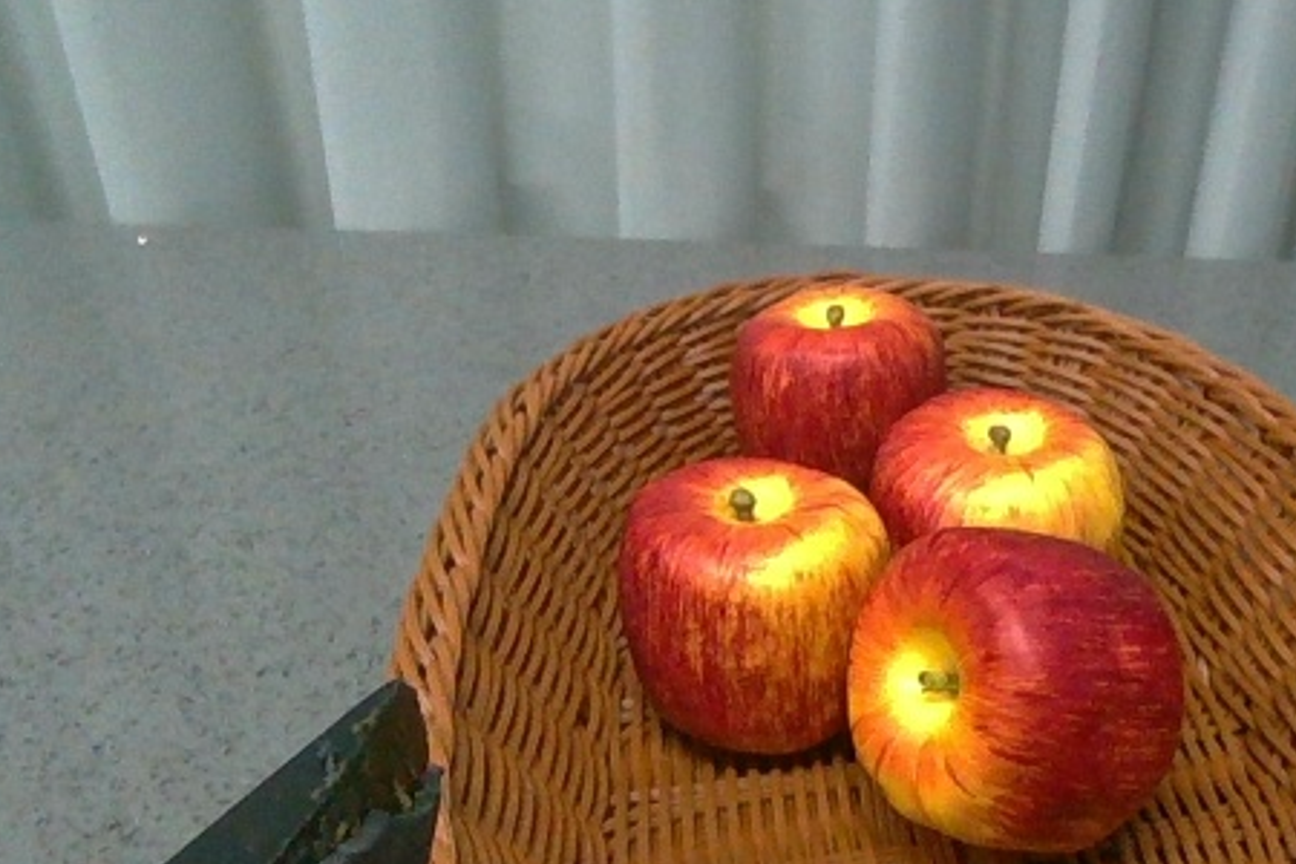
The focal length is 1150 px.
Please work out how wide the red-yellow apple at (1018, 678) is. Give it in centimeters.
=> around 6.9 cm
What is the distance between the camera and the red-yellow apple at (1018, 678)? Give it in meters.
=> around 0.220 m
